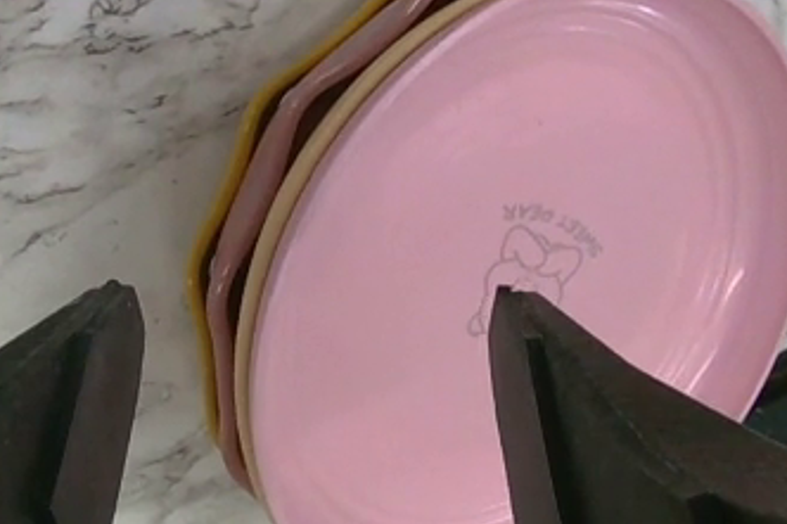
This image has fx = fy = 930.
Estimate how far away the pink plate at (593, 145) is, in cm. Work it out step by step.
Actual size ≈ 19.2 cm
Edge pixels: (267, 504), (786, 56)
Apparent size = sqrt((786 - 267)^2 + (504 - 56)^2) = 686 px
Depth = focal length * actual size / apparent size = 930 * 19.2 / 686 = 26.0 cm
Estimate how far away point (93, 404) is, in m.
0.122
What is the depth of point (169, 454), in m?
0.289
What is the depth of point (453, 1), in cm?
22.5
